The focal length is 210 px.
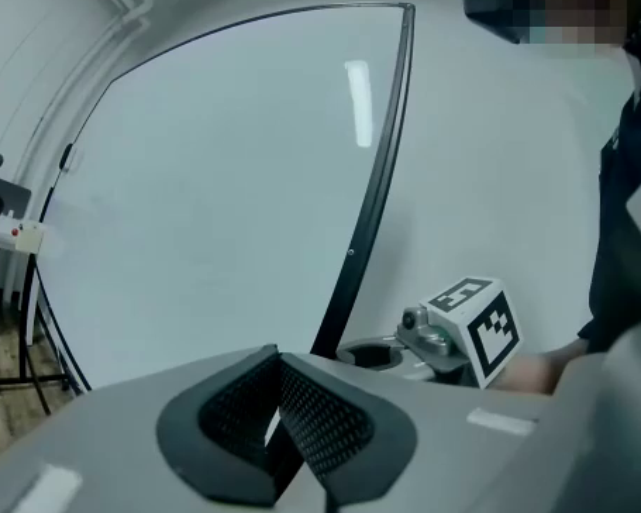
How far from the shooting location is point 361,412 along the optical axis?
72 millimetres

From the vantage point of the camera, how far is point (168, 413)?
0.179 ft

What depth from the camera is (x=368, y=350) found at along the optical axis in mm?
228

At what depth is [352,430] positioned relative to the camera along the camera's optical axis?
72mm

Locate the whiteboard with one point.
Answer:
(210, 213)

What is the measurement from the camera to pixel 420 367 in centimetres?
15.7

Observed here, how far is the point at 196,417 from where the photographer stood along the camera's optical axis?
57 mm

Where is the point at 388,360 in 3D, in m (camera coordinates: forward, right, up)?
(0.193, 0.066, -0.097)

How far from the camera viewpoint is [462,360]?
148mm

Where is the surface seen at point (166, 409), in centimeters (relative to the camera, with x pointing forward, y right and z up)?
(5.6, -5.4, -5.9)

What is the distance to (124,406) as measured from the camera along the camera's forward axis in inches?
1.96
